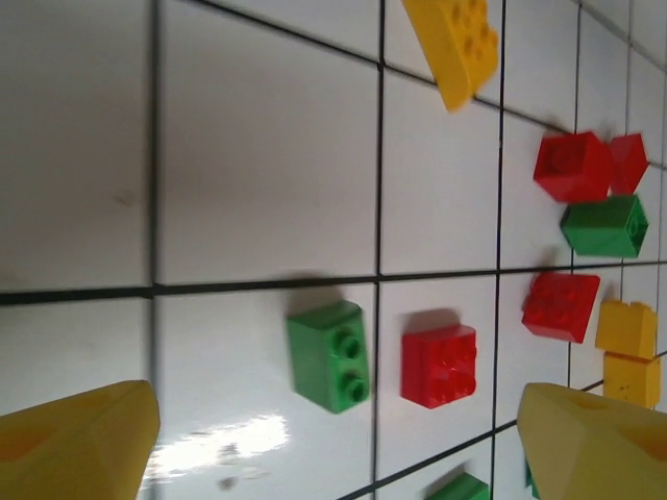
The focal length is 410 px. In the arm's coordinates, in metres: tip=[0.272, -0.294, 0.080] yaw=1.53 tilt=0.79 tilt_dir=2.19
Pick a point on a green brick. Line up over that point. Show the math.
Green brick: pixel (327, 339)
Spot straight below the gripper: (216, 345)
Error right in the image ≈ 0.029 m
Error up in the image ≈ 0.004 m
Image right, in the arm's axes = (cos(yaw), sin(yaw)) = (cos(1.53), sin(1.53)) = (0.041, 0.999)
Image up, in the arm's axes = (-sin(yaw), cos(yaw)) = (-0.999, 0.041)
Move = error right × image right + error up × image up = 0.029 × (0.041, 0.999) + 0.004 × (-0.999, 0.041) = (-0.003, 0.029) m
New position = tip + move = (0.272, -0.294) + (-0.003, 0.029) = (0.269, -0.265) m
Length of the move = √((-0.003)² + 0.029²) = 0.029 m
Lined up before moving (within 0.02 m)? 0.029 ≥ 0.02, so no
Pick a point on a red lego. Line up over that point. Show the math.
Red lego: pixel (439, 356)
Spot straight below the gripper: (216, 345)
Error right in the image ≈ 0.100 m
Error up in the image ≈ -0.016 m
Image right, in the arm's axes = (cos(yaw), sin(yaw)) = (cos(1.53), sin(1.53)) = (0.041, 0.999)
Image up, in the arm's axes = (-sin(yaw), cos(yaw)) = (-0.999, 0.041)
Move = error right × image right + error up × image up = 0.100 × (0.041, 0.999) + (-0.016) × (-0.999, 0.041) = (0.020, 0.099) m
New position = tip + move = (0.272, -0.294) + (0.020, 0.099) = (0.292, -0.195) m
Length of the move = √(0.020² + 0.099²) = 0.101 m
Lined up before moving (within 0.02 m)? 0.101 ≥ 0.02, so no
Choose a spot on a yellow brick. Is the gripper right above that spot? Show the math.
Yellow brick: pixel (456, 36)
Spot straight below the gripper: (216, 345)
Error right in the image ≈ 0.110 m
Error up in the image ≈ 0.136 m
Image right, in the arm's axes = (cos(yaw), sin(yaw)) = (cos(1.53), sin(1.53)) = (0.041, 0.999)
Image up, in the arm's axes = (-sin(yaw), cos(yaw)) = (-0.999, 0.041)
Move = error right × image right + error up × image up = 0.110 × (0.041, 0.999) + 0.136 × (-0.999, 0.041) = (-0.131, 0.115) m
New position = tip + move = (0.272, -0.294) + (-0.131, 0.115) = (0.141, -0.179) m
Length of the move = √((-0.131)² + 0.115²) = 0.174 m
Lined up (within 0.02 m)? 0.174 ≥ 0.02, so no
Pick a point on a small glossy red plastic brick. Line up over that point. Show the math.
Small glossy red plastic brick: pixel (573, 167)
Spot straight below the gripper: (216, 345)
Error right in the image ≈ 0.223 m
Error up in the image ≈ 0.086 m
Image right, in the arm's axes = (cos(yaw), sin(yaw)) = (cos(1.53), sin(1.53)) = (0.041, 0.999)
Image up, in the arm's axes = (-sin(yaw), cos(yaw)) = (-0.999, 0.041)
Move = error right × image right + error up × image up = 0.223 × (0.041, 0.999) + 0.086 × (-0.999, 0.041) = (-0.077, 0.226) m
New position = tip + move = (0.272, -0.294) + (-0.077, 0.226) = (0.195, -0.068) m
Length of the move = √((-0.077)² + 0.226²) = 0.239 m
Lined up before moving (within 0.02 m)? 0.239 ≥ 0.02, so no
